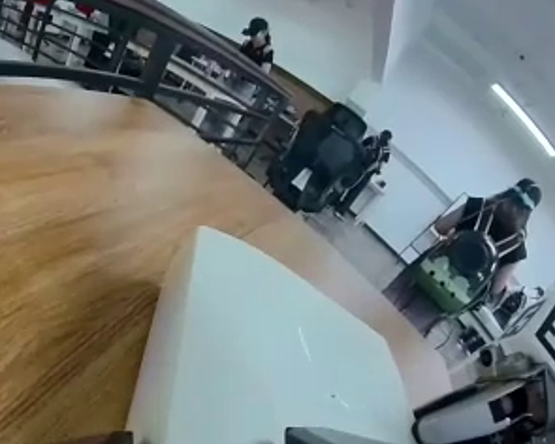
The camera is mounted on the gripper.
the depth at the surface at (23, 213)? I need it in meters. 0.19 meters or so.
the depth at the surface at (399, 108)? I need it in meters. 5.33 meters or so.
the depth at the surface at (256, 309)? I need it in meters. 0.14 meters or so.
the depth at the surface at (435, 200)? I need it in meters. 5.62 meters or so.
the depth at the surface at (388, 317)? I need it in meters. 0.58 meters or so.
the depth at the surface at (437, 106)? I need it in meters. 5.12 meters or so.
